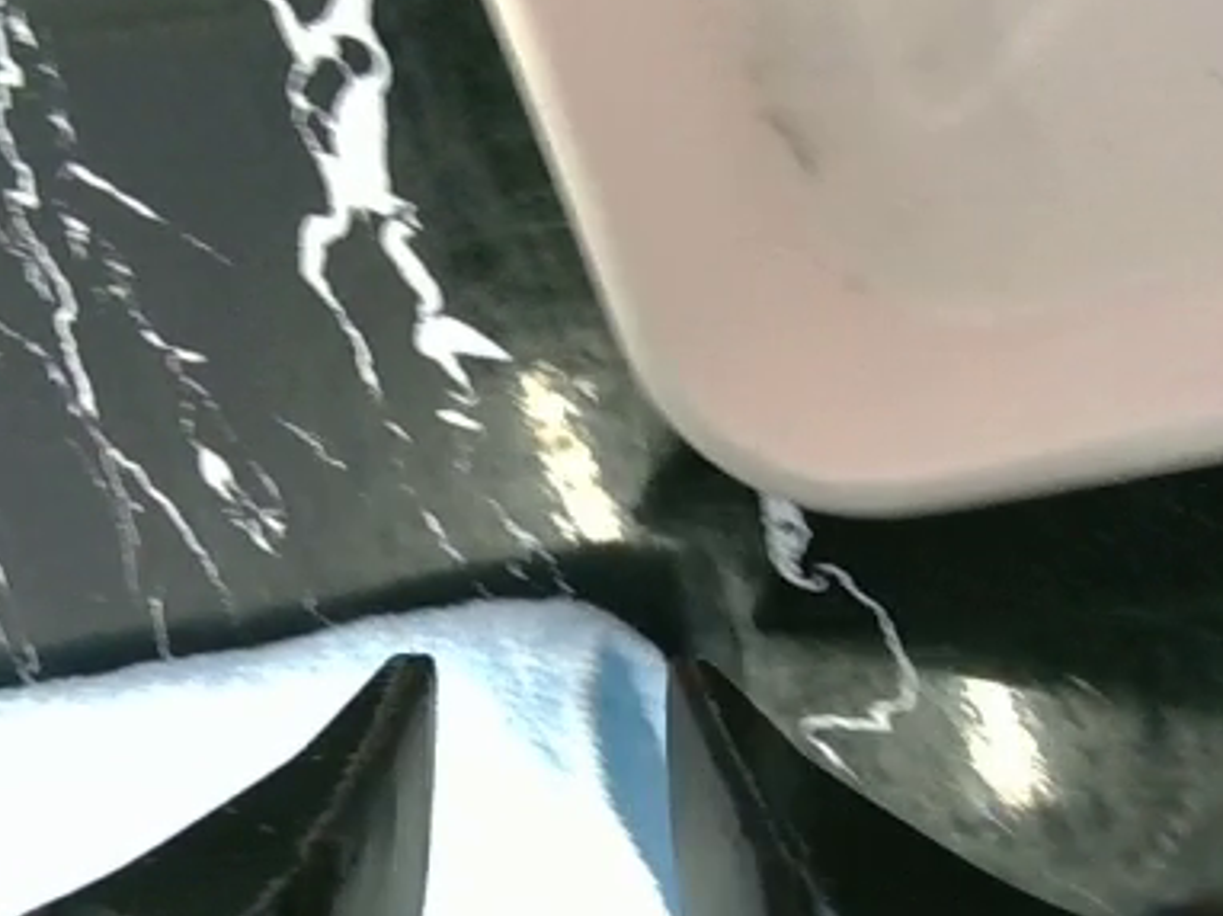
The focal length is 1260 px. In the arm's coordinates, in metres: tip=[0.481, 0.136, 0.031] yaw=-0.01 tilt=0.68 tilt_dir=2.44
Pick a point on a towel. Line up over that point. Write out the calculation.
Towel: at (142, 754)
Where the gripper would land: (631, 616)
Gap right in the image ~ -0.095 m
Gap up in the image ~ -0.054 m
Image right, in the arm's axes = (cos(yaw), sin(yaw)) = (cos(-0.01), sin(-0.01)) = (1.000, -0.010)
Image up, in the arm's axes = (-sin(yaw), cos(yaw)) = (0.010, 1.000)
Move = gap right * image right + gap up * image up = -0.095 * (1.000, -0.010) + (-0.054) * (0.010, 1.000) = (-0.096, -0.053) m
Goal = tip + move = (0.481, 0.136) + (-0.096, -0.053) = (0.385, 0.083) m
Distance to move = sqrt((-0.096)**2 + (-0.053)**2) = 0.110 m
Already lined up (within 0.02 m)? 0.110 >= 0.02, so no
